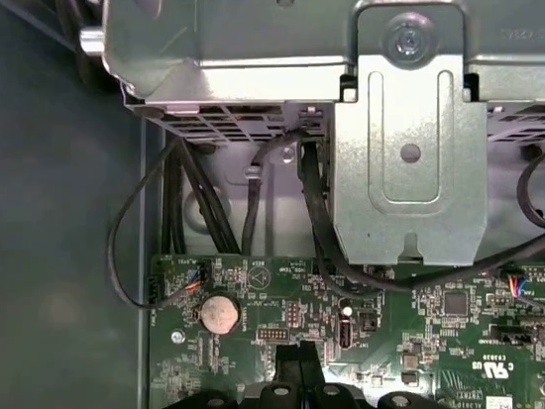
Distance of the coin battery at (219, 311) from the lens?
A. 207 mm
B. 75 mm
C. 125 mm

A.

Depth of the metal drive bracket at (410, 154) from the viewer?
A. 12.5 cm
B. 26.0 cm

A.

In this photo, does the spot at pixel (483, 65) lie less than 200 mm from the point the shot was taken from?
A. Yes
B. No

A.

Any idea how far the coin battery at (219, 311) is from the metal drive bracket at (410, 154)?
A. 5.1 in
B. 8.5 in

A.

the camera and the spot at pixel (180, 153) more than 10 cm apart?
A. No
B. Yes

B.

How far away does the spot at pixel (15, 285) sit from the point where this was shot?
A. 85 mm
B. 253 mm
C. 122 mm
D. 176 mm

C.

